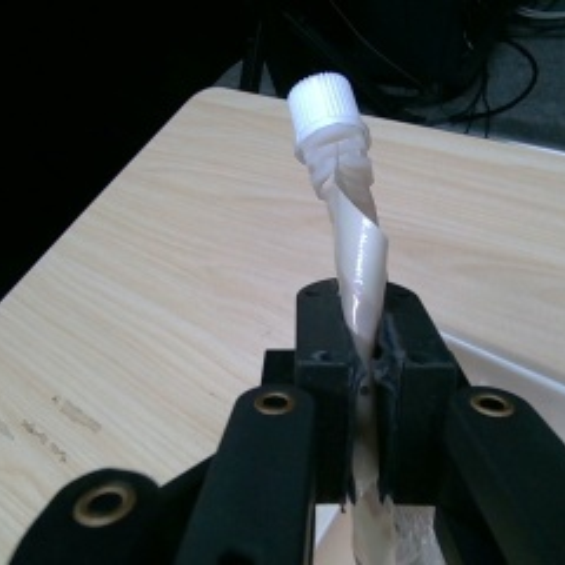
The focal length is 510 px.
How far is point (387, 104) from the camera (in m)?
1.374
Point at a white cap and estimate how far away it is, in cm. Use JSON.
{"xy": [321, 97], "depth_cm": 12.2}
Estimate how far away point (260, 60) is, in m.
1.237
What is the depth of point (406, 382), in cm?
7.6
